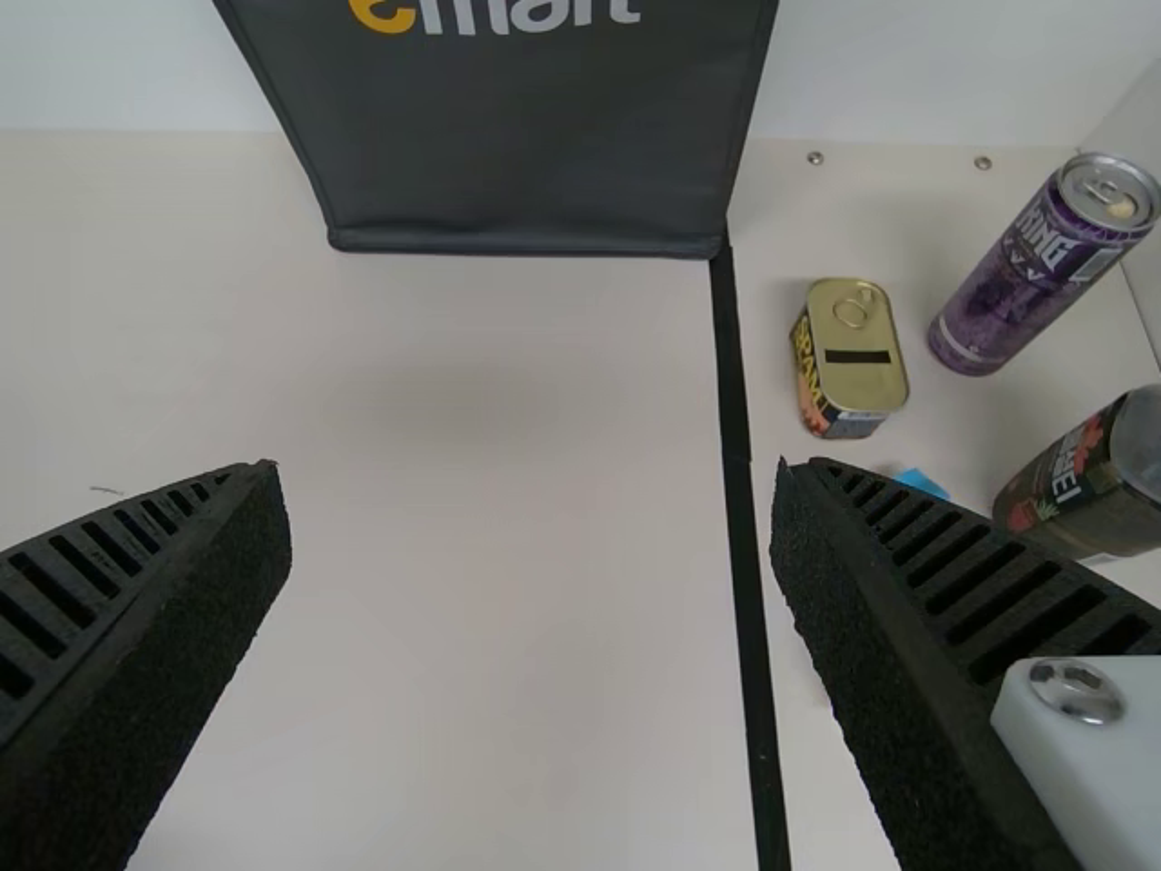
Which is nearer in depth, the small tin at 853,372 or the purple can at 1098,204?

the purple can

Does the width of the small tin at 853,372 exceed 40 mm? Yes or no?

yes

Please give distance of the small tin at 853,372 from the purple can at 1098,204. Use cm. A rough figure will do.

15 cm

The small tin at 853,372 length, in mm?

109 mm

